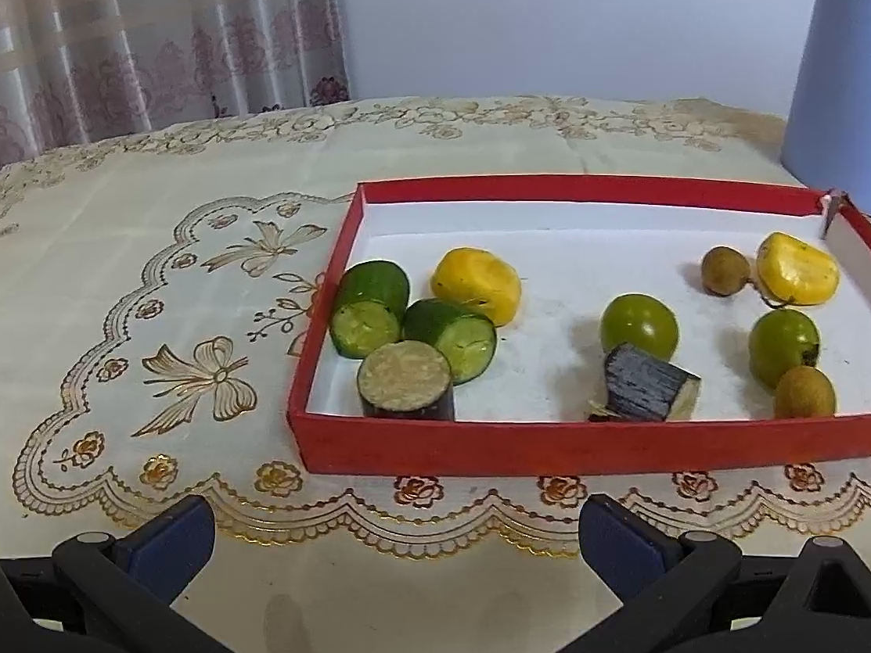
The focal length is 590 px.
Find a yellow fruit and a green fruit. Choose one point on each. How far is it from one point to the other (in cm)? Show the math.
Yellow fruit: pixel (474, 279), depth ≈ 26.0 cm
Green fruit: pixel (635, 318), depth ≈ 22.1 cm
Gap in the image plane ≈ 6.4 cm
Depth gap = 26.0 - 22.1 = 3.9 cm
Straight-line distance = sqrt(gap in the image plane^2 + depth gap^2) = sqrt(6.4^2 + 3.9^2) = 7.5 cm
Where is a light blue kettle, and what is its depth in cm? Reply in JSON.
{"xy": [865, 131], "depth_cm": 32.7}
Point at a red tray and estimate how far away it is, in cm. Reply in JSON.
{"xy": [666, 230], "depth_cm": 32.5}
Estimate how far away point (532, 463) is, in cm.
20.0
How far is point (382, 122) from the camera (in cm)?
50.8
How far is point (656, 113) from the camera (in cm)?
52.3
